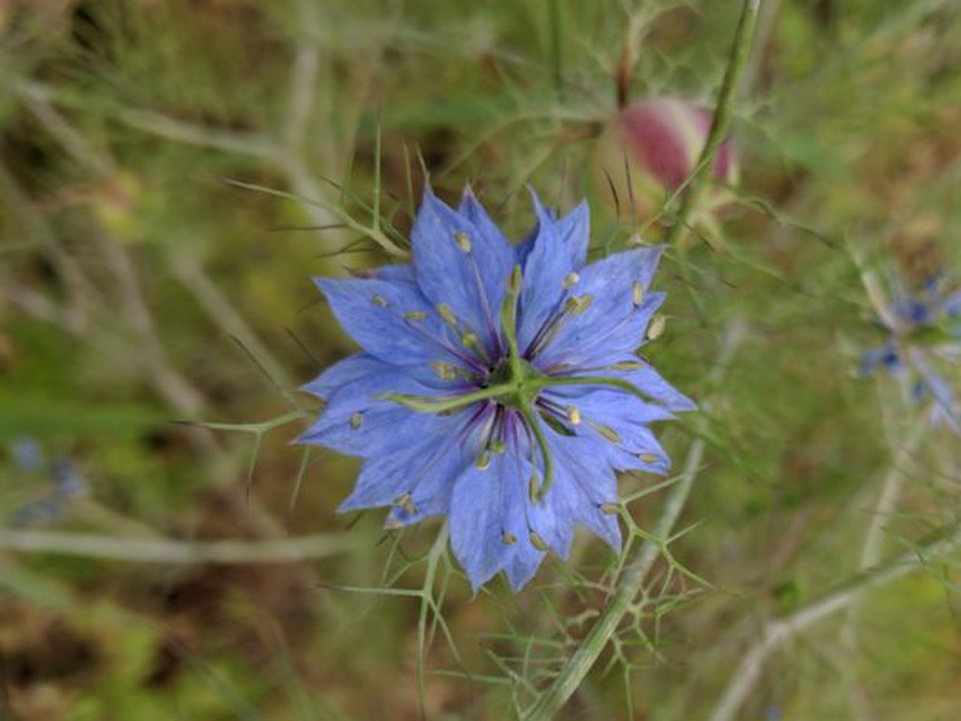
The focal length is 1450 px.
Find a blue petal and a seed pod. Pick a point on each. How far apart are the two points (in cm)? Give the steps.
Blue petal: at (461, 266), depth ≈ 14.7 cm
Seed pod: at (656, 153), depth ≈ 16.6 cm
Gap across the image ≈ 2.5 cm
Depth gap = 16.6 - 14.7 = 1.9 cm
Distance = √(gap across the image² + depth gap²) = √(2.5² + 1.9²) = 3.1 cm
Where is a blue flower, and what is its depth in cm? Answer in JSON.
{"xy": [496, 384], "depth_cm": 15.0}
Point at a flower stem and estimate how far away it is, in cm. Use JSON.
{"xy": [732, 65], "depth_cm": 14.2}
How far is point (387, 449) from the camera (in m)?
0.147
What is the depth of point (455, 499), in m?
0.147
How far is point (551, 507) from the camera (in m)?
0.150
